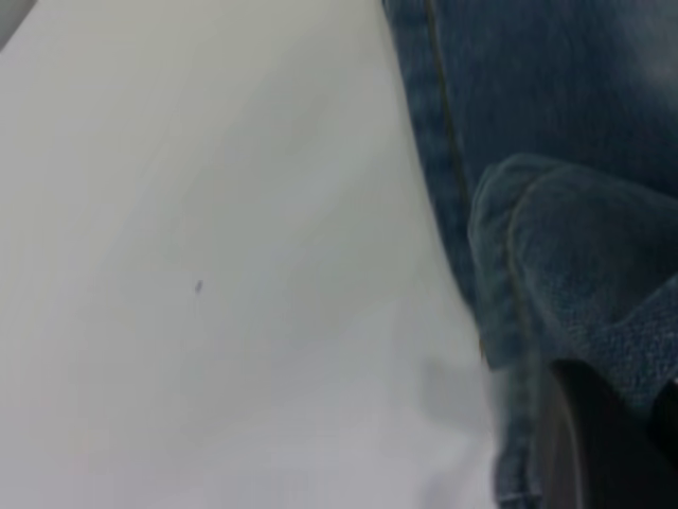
In terms of distance to the camera, between point 626,467 and point 1,388 the larger belongs to point 1,388.
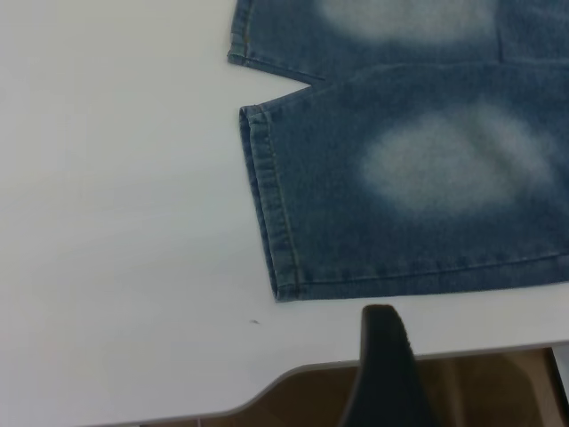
In terms of distance to the camera, between point 305,349 and point 268,197 the larger belongs to point 268,197.
